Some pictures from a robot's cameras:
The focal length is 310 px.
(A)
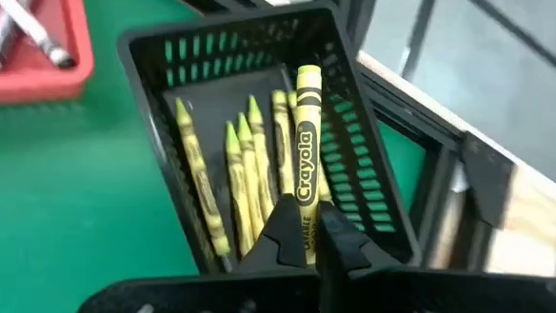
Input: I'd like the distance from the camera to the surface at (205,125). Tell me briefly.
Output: About 18.1 cm from the camera.
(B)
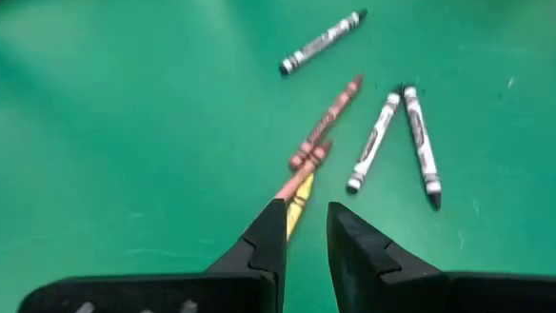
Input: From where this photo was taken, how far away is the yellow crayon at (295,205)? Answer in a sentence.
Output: It's 20.6 cm away.
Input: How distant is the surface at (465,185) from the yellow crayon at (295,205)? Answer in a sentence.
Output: I'd say 10.9 cm.
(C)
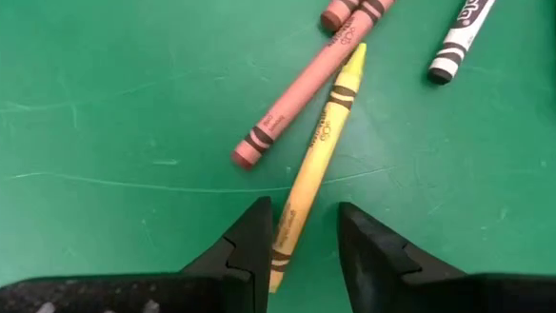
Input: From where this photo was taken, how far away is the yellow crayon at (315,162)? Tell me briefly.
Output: Approximately 10.4 cm.
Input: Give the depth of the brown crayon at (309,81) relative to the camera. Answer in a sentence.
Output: It's 10.4 cm away.
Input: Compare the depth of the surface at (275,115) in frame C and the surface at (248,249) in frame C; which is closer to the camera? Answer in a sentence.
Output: It looks like the surface at (248,249) in frame C is nearer.
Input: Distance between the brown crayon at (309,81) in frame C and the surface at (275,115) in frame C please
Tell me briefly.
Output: 1.6 cm or so.
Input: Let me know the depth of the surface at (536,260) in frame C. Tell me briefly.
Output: 10.7 cm or so.
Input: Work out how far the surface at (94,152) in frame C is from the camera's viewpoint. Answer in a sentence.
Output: The surface at (94,152) in frame C sits about 10.8 cm away.
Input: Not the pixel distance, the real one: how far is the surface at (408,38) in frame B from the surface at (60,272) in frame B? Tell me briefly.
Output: About 31.7 cm.
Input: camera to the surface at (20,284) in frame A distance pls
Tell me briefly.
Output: 14.2 cm or so.
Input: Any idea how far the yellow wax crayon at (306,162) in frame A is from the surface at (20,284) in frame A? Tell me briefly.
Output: 14.9 cm
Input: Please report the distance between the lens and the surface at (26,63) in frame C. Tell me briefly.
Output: 10.9 cm.
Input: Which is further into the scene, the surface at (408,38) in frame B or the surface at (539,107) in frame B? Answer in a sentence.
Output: The surface at (408,38) in frame B, it's more distant.
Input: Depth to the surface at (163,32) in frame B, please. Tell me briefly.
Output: 29.9 cm.
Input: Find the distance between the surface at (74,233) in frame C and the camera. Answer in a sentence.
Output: The depth is 10.7 cm.
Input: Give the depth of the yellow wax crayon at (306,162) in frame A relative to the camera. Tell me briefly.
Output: Roughly 9.9 cm from the viewpoint.
